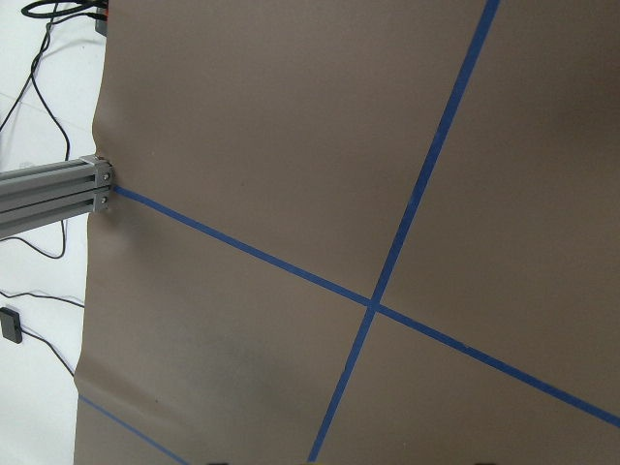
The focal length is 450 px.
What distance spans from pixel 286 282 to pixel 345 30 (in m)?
0.276

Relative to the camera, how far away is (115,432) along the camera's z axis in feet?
2.428

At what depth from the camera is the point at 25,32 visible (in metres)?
0.706

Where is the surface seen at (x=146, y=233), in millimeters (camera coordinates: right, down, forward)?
(-214, 4, 585)

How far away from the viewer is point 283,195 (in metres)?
0.493

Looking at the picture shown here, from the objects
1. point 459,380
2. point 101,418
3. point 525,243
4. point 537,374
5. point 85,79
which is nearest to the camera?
point 525,243

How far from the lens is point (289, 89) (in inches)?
17.91

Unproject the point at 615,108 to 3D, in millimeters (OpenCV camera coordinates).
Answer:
(244, -98, 355)

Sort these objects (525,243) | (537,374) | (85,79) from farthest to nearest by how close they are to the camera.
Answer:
(85,79)
(537,374)
(525,243)

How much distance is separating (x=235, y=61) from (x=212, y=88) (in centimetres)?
4.1

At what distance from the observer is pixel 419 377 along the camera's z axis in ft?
1.614

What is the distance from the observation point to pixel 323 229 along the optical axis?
0.486 meters

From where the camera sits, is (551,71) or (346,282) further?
(346,282)

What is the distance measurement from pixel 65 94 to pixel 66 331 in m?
0.467

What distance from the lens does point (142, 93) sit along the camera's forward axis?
1.719 feet

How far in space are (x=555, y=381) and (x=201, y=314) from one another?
0.416 m

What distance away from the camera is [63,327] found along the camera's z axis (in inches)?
35.03

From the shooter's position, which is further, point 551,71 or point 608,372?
point 608,372

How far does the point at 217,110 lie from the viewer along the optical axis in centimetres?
49.4

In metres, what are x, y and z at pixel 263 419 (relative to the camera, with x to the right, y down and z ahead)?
(-0.062, 0.255, 0.601)

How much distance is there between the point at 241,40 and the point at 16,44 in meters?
0.493

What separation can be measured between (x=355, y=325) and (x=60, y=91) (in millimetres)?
596
